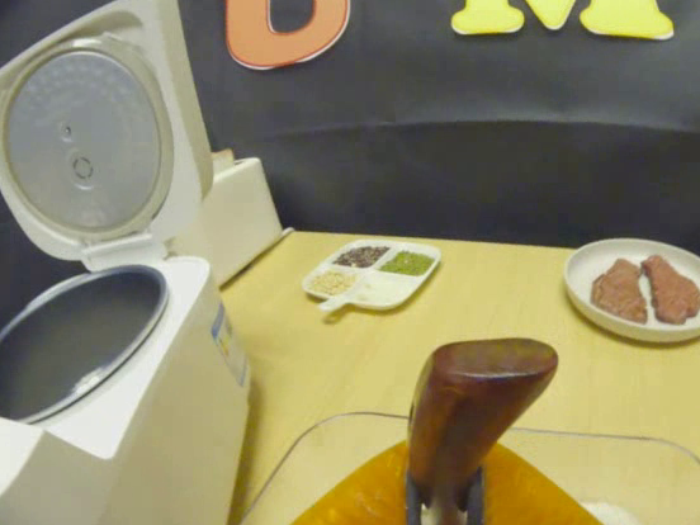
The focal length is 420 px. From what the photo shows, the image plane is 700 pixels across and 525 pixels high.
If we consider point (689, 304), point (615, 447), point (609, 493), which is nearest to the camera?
point (609, 493)

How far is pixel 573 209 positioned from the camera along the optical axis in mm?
576

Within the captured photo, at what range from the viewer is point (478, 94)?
577mm

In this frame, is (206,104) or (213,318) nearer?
(213,318)

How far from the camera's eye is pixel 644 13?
39.5 centimetres

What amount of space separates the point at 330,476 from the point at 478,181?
54.3 cm

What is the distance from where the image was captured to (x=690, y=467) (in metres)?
0.178

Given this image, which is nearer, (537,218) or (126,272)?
(126,272)

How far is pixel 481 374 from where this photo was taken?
0.076 metres

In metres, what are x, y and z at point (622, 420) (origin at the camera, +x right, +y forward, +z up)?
(0.206, 0.244, -0.141)

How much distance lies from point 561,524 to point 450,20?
2.340ft

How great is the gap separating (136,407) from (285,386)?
22.1 cm

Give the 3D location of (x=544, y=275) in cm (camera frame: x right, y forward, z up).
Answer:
(24.1, 46.8, -1.8)

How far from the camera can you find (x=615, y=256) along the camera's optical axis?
0.451 meters

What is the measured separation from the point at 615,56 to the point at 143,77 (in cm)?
61.8

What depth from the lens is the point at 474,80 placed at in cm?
57.0

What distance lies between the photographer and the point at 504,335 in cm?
37.9

